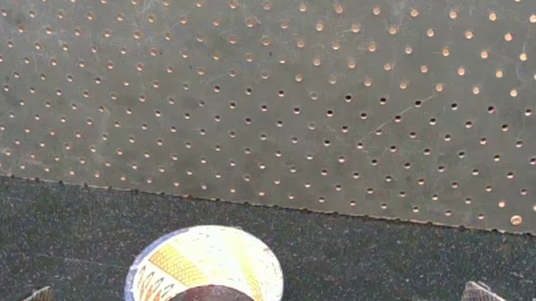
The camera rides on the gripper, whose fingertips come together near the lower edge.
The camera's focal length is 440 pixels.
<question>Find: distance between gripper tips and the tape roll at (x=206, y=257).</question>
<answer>0.187 m</answer>
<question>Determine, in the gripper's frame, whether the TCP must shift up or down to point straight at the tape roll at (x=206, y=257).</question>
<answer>down</answer>
